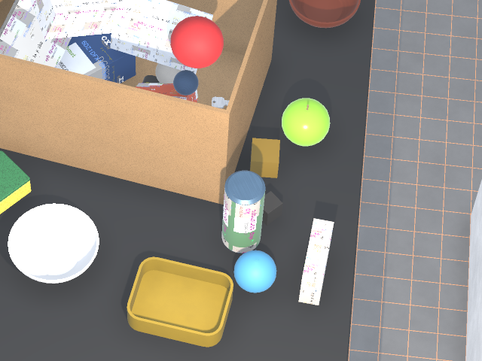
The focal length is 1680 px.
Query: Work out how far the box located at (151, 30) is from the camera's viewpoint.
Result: Roughly 2.29 m.
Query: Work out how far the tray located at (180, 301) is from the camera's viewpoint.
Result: Roughly 2.23 m.
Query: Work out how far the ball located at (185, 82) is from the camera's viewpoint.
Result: Roughly 2.26 m.
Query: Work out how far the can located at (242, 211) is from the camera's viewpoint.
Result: Roughly 2.18 m.
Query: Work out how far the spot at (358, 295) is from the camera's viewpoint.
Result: Roughly 3.05 m.
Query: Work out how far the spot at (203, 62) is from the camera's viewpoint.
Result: Roughly 2.23 m.
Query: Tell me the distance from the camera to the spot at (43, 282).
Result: Roughly 2.24 m.
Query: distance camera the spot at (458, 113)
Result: Roughly 3.27 m.
